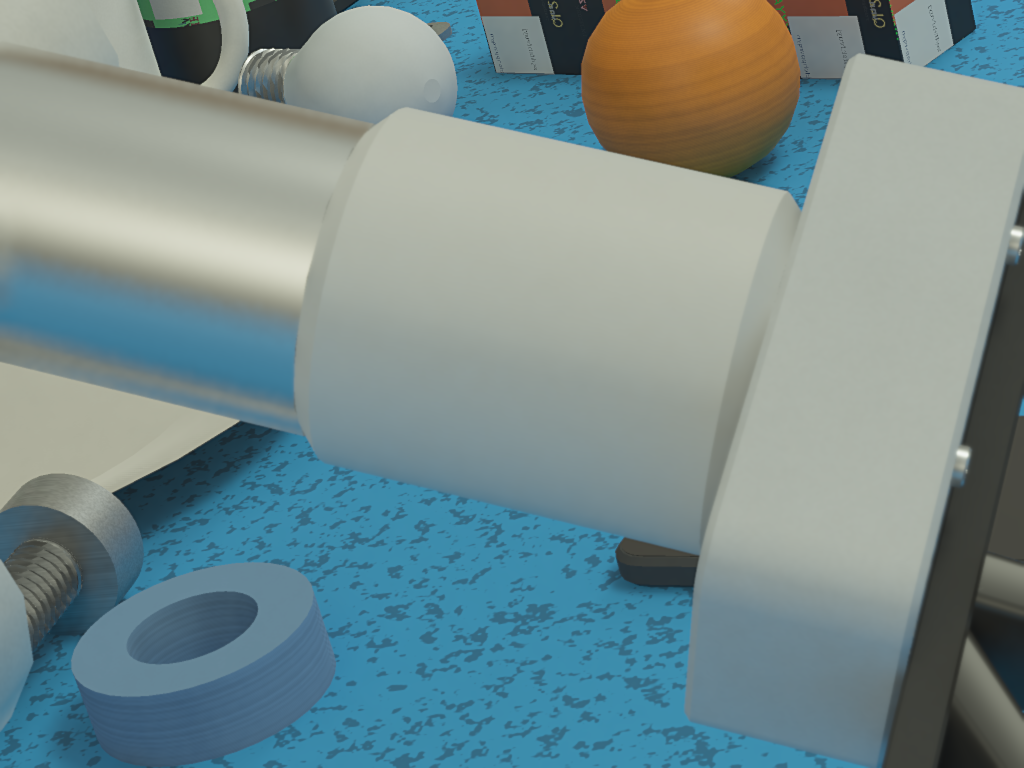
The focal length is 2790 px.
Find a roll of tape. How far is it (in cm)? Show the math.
Pixel: (211, 687)
Opposite edges: (84, 704), (323, 625)
Apparent size = √((323 − 84)² + (704 − 625)²) = 252 px
True size ≈ 5.7 cm
Depth = focal length × true size ÷ apparent size = 2790 × 5.7 ÷ 252 = 63.1 cm
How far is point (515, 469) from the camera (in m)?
0.346
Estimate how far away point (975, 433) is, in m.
0.340
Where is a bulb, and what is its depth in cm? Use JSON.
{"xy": [358, 68], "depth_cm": 94.0}
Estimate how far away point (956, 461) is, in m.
0.327
